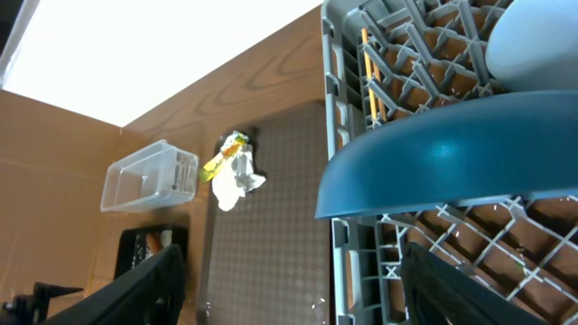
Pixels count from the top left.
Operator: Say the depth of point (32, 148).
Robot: 90.5 cm
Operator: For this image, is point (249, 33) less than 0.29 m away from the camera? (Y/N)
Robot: N
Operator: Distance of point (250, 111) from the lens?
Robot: 63.0 cm
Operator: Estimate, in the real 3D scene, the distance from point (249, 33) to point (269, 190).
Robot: 35.7 cm
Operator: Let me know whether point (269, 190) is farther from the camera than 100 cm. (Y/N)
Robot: N
